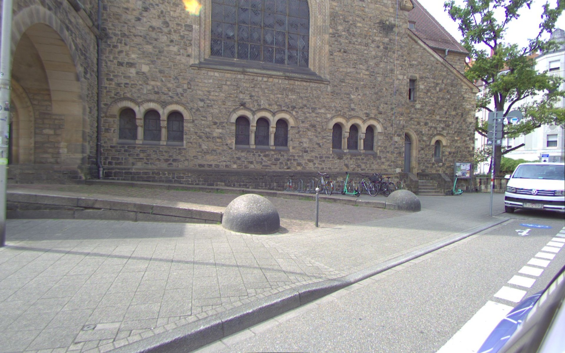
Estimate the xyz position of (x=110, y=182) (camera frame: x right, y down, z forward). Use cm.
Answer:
(-663, 36, 1149)

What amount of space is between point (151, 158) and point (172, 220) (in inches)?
309

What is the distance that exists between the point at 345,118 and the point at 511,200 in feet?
27.0

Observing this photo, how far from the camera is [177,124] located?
46.3ft

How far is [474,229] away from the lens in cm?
750

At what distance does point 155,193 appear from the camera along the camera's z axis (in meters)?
10.2

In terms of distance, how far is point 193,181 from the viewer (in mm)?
13856

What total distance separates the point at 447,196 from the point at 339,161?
6.10 metres

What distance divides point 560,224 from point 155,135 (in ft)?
50.4

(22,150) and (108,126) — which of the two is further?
(108,126)

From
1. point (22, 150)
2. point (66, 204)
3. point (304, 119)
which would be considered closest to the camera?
point (66, 204)

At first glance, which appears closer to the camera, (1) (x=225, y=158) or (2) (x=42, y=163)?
(2) (x=42, y=163)

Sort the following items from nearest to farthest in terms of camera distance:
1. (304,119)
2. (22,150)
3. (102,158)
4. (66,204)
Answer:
1. (66,204)
2. (22,150)
3. (102,158)
4. (304,119)

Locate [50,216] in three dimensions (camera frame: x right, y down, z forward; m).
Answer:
(-4.98, 0.92, 6.37)

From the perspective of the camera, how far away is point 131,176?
43.1 ft

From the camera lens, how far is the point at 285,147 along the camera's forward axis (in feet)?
50.4

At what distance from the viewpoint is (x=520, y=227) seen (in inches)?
321

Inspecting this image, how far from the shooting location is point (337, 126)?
16.4 meters

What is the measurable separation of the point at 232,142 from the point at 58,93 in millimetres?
7067

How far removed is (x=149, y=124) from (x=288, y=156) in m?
6.94

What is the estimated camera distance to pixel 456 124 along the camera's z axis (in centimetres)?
1936

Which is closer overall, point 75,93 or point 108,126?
point 75,93

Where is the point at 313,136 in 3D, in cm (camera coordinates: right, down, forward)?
(184, -188, 1560)
